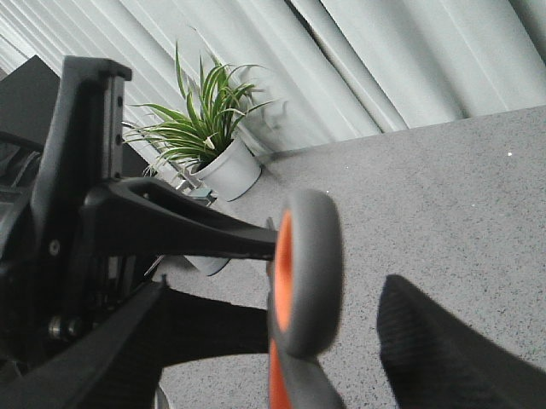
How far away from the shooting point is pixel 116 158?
0.566 ft

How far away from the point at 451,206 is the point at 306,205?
1.687ft

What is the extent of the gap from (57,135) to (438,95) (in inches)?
26.97

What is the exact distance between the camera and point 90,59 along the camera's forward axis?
15.7 cm

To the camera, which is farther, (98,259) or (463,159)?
(463,159)

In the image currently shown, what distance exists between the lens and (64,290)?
0.156 metres

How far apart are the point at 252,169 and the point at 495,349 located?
113.6 centimetres

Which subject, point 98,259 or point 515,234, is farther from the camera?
point 515,234

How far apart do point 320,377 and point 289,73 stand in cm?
88.0

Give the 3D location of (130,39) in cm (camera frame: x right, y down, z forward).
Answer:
(-42.1, -45.3, 122.1)

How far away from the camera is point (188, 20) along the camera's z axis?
102.0cm

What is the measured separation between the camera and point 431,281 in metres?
0.492

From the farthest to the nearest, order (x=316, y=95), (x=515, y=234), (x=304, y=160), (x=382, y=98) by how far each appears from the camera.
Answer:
(x=304, y=160), (x=316, y=95), (x=382, y=98), (x=515, y=234)

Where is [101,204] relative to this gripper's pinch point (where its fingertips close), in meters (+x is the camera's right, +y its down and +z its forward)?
(-0.066, -0.029, 0.041)

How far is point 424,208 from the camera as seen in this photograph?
60.1 centimetres

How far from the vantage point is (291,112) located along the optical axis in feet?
3.415

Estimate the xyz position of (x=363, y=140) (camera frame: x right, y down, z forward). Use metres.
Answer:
(0.192, -0.122, 0.918)

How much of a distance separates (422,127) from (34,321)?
2.443ft

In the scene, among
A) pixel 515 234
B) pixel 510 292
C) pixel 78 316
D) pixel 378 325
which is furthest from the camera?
pixel 515 234

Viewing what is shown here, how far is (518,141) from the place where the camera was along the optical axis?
1.881ft

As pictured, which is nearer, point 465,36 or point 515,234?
point 515,234

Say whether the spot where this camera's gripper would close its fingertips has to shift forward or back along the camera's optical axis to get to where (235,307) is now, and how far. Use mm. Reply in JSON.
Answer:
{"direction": "forward", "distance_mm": 77}

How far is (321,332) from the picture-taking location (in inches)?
3.61

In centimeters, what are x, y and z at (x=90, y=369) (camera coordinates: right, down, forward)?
(-3.2, 3.0, 7.3)

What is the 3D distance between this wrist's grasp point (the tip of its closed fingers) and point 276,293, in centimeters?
0.7

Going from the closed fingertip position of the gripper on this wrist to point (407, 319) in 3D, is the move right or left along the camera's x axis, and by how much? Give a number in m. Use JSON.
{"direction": "right", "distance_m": 0.028}
